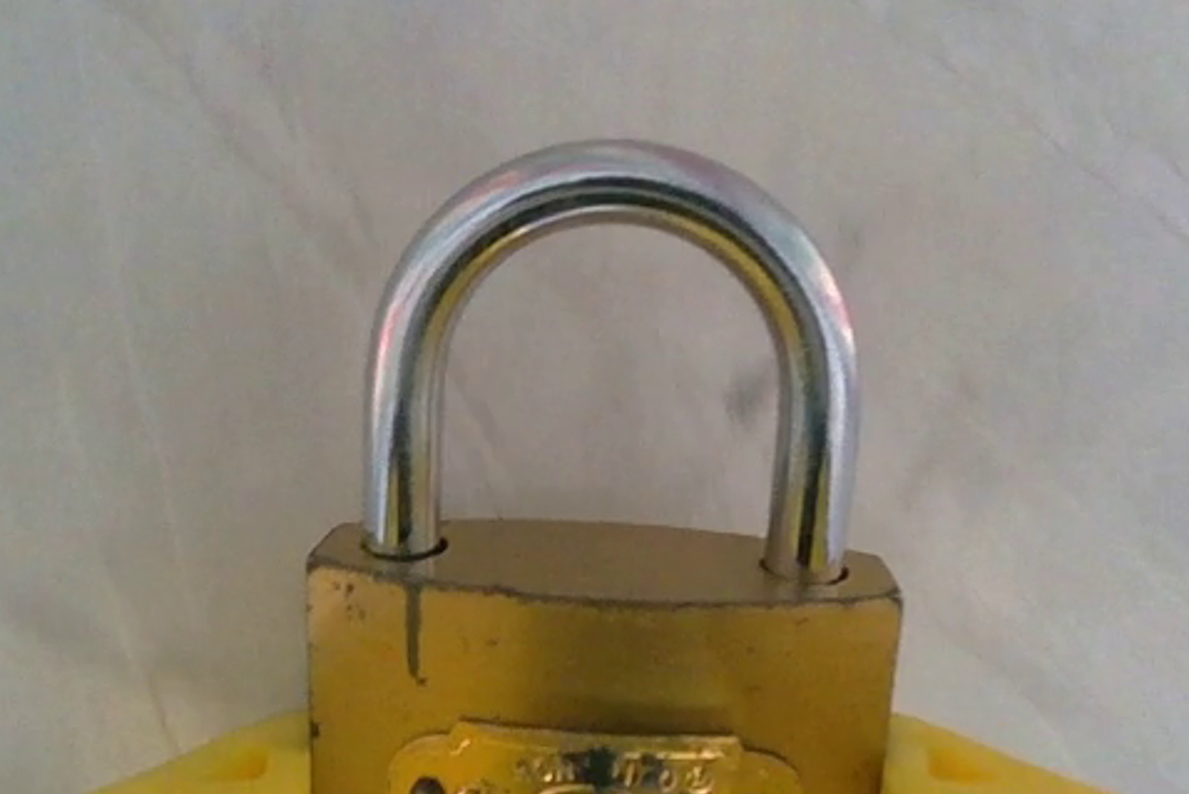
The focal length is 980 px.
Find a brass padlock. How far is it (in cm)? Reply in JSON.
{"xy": [603, 737], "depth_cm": 7.4}
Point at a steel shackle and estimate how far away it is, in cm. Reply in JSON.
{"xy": [652, 185], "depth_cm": 7.4}
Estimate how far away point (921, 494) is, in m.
0.109
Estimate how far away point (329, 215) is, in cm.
8.9
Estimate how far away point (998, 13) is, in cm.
10.6
